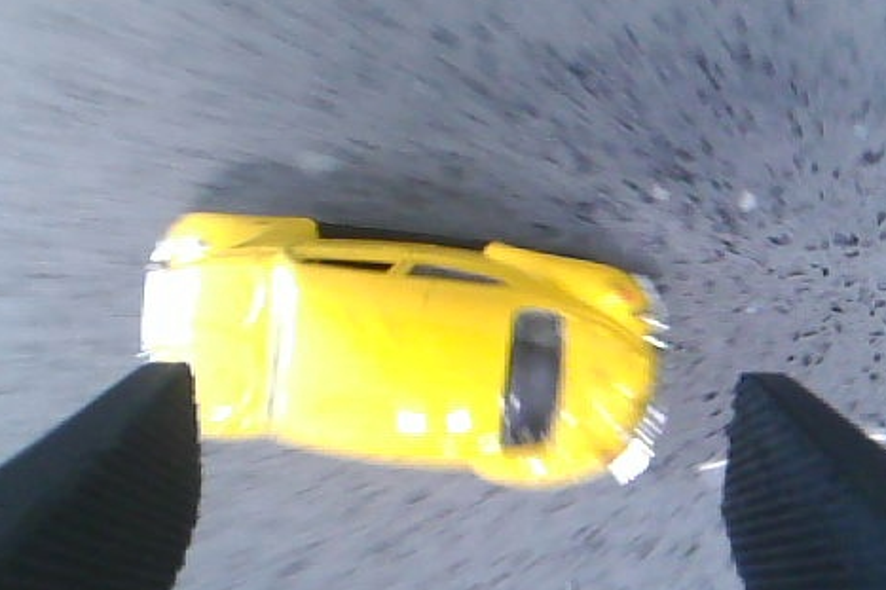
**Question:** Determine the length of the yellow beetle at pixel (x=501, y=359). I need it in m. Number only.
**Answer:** 0.100

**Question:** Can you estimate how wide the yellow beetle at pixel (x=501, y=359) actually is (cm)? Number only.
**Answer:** 4.3

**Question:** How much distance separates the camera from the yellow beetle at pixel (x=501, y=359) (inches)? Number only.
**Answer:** 6.7

